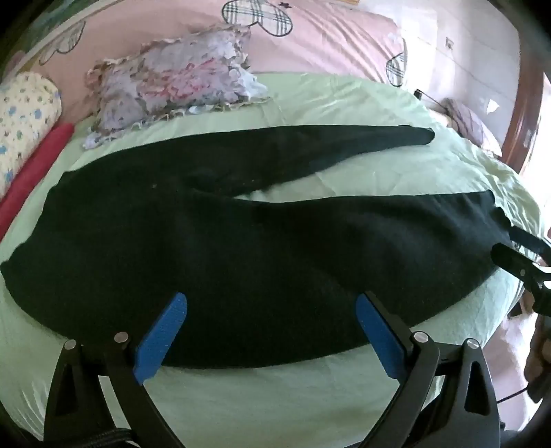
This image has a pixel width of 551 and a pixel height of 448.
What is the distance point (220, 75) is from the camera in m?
0.399

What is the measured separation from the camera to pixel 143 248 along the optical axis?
17.2 centimetres

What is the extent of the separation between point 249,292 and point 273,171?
15.7 centimetres

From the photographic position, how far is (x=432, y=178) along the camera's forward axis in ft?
0.757

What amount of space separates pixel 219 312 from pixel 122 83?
2.002ft

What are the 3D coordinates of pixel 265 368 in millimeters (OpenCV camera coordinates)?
(-4, 92, 123)

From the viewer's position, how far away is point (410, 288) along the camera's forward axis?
0.133 metres

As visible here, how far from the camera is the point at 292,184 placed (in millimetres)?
247

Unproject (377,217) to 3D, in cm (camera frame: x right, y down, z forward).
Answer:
(9.7, -1.3, 17.6)

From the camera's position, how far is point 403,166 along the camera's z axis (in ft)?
0.849

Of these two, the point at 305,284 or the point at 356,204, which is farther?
the point at 356,204

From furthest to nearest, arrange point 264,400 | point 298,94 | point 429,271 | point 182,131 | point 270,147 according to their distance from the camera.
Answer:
point 298,94 > point 182,131 > point 270,147 > point 429,271 > point 264,400

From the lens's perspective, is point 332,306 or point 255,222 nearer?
point 332,306

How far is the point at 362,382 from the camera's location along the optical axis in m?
0.108

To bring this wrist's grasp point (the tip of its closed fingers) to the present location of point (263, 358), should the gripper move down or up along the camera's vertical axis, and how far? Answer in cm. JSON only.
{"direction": "down", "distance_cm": 4.9}

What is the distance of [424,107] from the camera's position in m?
0.555

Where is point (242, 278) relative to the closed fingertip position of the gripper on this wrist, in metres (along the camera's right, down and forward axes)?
(-0.021, 0.000, 0.023)

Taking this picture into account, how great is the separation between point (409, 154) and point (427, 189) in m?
0.115

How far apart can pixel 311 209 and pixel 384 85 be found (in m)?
0.790

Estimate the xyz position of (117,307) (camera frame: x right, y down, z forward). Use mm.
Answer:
(-129, 64, 137)

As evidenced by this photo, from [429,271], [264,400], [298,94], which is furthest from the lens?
[298,94]

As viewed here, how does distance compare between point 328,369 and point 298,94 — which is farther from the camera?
point 298,94

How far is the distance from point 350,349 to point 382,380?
35 millimetres

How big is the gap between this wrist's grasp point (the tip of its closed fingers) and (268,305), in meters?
0.020

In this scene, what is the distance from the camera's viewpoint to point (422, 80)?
75.6cm

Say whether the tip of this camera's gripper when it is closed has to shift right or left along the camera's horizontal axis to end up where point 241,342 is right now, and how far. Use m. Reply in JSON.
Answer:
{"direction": "left", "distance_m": 0.020}

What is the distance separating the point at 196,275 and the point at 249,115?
423mm
